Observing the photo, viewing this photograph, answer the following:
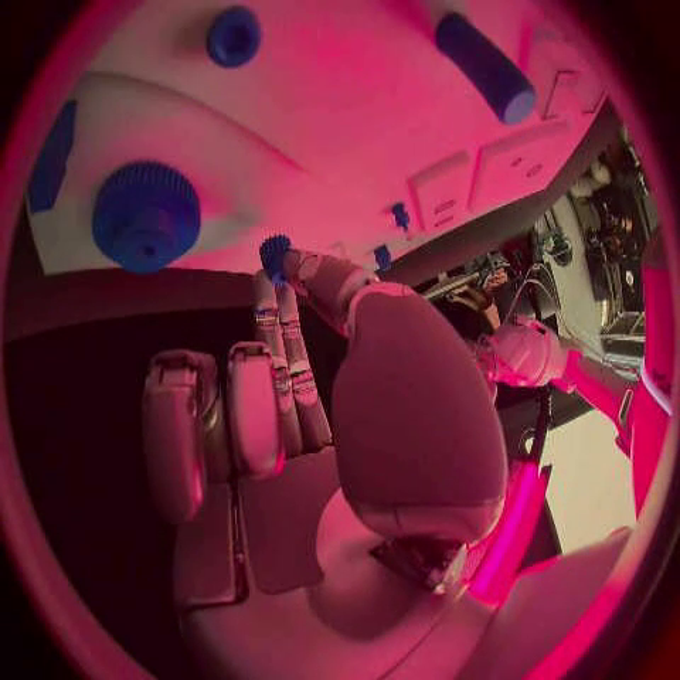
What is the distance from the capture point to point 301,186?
0.106m

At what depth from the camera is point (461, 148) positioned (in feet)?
0.315

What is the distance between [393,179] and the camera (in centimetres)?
12.2

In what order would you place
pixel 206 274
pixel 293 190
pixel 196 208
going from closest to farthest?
1. pixel 196 208
2. pixel 293 190
3. pixel 206 274

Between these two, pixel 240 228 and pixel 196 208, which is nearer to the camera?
pixel 196 208

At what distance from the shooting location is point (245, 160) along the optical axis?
7.3cm

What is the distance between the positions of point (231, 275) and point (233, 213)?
85 mm

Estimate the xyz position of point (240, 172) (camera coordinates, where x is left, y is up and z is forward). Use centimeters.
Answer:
(4.8, 6.8, 7.7)

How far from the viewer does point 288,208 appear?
0.395ft

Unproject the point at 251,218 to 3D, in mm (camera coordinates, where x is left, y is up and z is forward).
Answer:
(57, 66, 114)

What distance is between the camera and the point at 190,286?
0.508 ft

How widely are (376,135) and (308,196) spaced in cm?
5.5

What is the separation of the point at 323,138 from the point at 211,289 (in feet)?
0.558

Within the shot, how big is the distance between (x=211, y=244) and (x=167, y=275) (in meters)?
0.051

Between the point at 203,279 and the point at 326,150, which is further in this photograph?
the point at 203,279

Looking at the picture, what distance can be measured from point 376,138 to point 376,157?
0.054ft

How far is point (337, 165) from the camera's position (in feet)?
0.316

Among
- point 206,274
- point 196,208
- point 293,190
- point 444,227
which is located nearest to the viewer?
point 196,208

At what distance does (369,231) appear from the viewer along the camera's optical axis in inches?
7.51

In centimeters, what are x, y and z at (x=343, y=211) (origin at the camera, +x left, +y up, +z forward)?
(-0.8, 8.5, 14.6)

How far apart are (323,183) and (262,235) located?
60 mm

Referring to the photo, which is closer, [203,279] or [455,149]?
[455,149]

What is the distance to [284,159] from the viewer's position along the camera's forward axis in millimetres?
83
